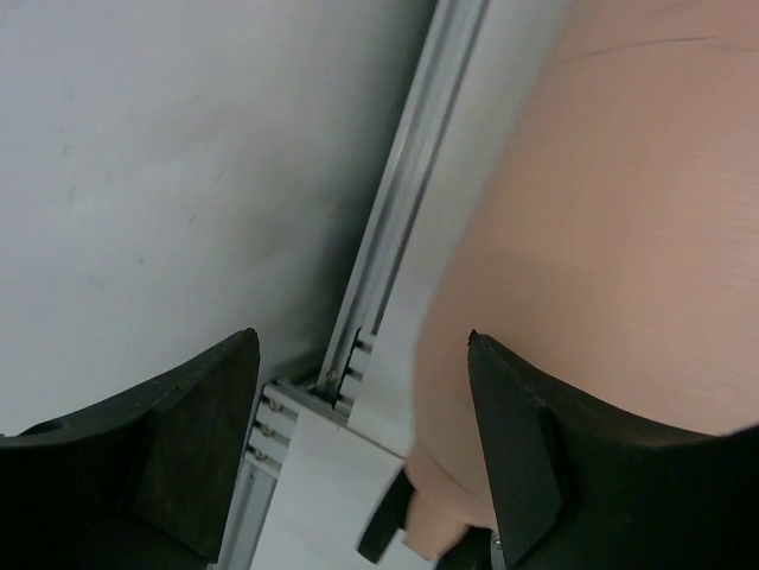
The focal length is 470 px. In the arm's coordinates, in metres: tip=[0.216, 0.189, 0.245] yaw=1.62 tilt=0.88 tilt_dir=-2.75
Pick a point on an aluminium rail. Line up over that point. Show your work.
Aluminium rail: at (403, 202)
Spot straight below the gripper: (486, 293)
Error right in the picture ≈ -0.069 m
Error up in the picture ≈ 0.076 m
Picture right, in the arm's axes = (cos(yaw), sin(yaw)) = (cos(1.62), sin(1.62)) = (-0.049, 0.999)
Picture up, in the arm's axes = (-sin(yaw), cos(yaw)) = (-0.999, -0.049)
Move = error right · picture right + error up · picture up = -0.069 · (-0.049, 0.999) + 0.076 · (-0.999, -0.049) = (-0.073, -0.073) m
Target = tip + move = (0.216, 0.189) + (-0.073, -0.073) = (0.143, 0.116) m
Distance to move = √((-0.073)² + (-0.073)²) = 0.103 m
Lined up before the move (within 0.02 m)? 0.103 ≥ 0.02, so no
